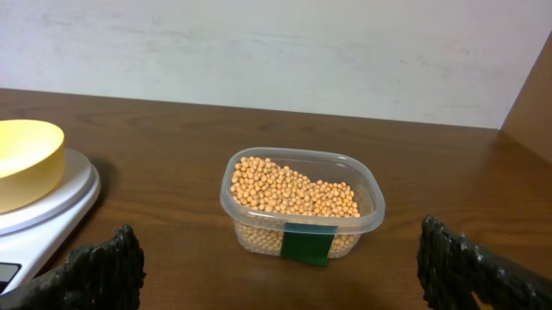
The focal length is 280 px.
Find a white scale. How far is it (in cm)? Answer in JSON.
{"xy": [37, 226], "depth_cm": 26.7}
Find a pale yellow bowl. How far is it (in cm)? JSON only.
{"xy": [31, 138], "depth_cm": 30.8}
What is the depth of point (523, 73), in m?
0.59
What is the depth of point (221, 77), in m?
0.58
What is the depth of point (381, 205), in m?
0.26
